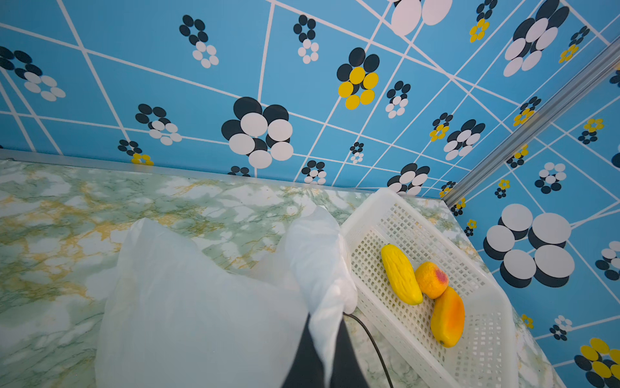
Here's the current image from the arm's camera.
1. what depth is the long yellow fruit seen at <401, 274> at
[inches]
17.9 inches
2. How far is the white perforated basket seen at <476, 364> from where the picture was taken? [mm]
395 millimeters
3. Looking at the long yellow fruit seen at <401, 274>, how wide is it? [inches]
2.2 inches
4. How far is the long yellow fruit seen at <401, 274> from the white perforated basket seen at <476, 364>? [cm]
18.3 centimeters
